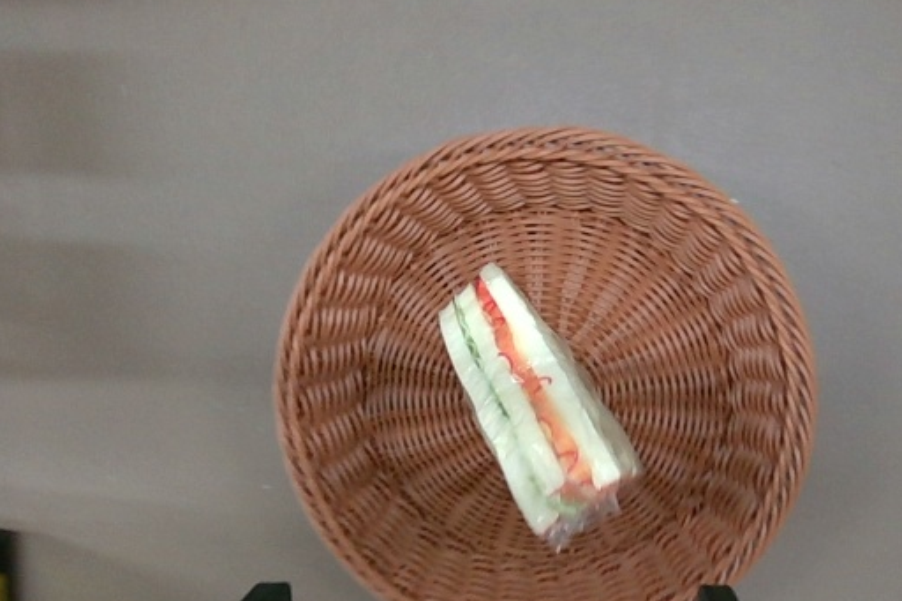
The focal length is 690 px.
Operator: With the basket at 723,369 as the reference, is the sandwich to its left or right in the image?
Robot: Left.
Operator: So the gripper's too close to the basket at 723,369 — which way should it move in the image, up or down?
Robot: Down.
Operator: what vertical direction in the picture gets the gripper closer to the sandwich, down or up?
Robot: Up.
